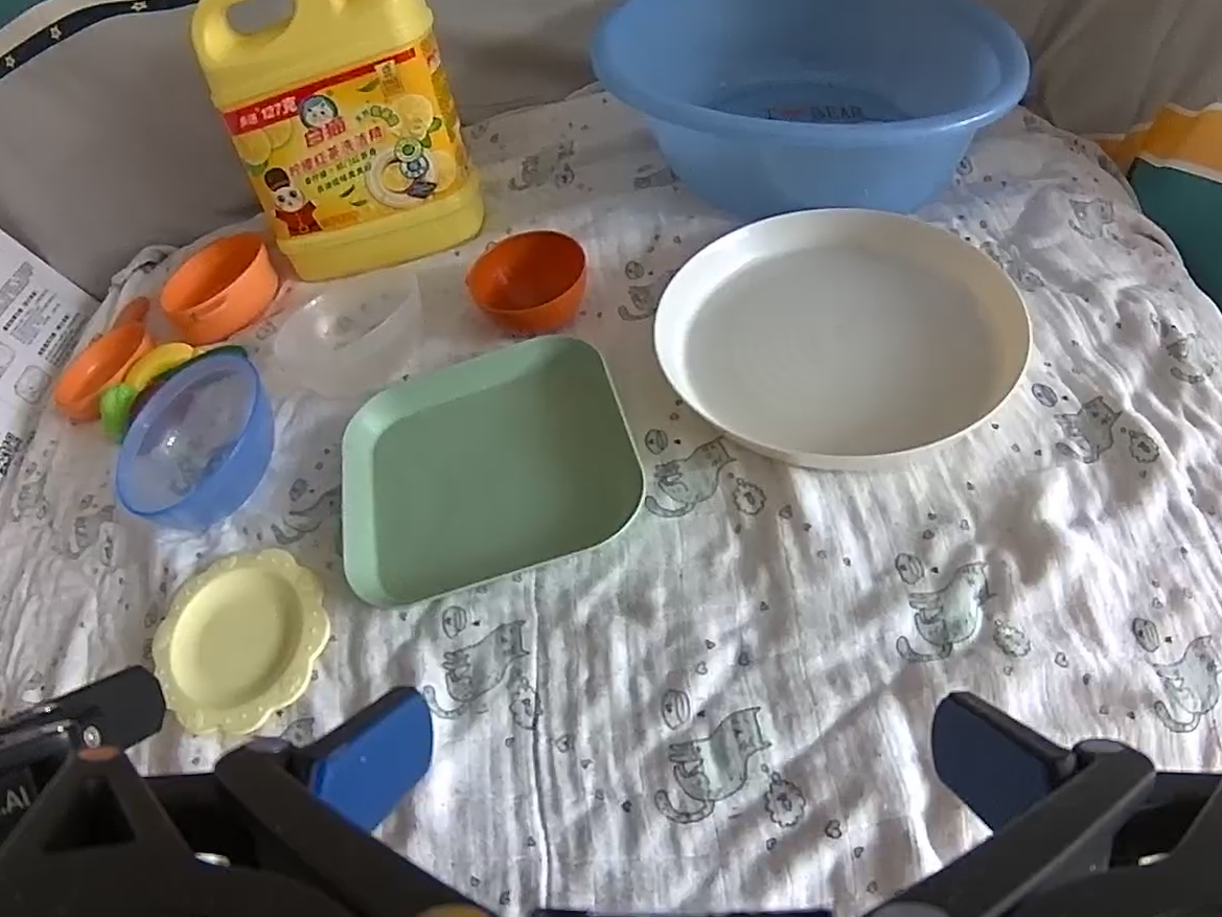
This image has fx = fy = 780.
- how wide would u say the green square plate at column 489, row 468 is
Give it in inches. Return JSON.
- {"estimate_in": 5.8}
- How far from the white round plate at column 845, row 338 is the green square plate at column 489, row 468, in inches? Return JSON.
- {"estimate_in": 7.4}
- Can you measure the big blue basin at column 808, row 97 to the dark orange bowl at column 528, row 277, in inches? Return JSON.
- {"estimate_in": 10.9}
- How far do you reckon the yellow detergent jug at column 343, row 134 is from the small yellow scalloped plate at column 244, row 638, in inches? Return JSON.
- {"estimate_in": 11.9}
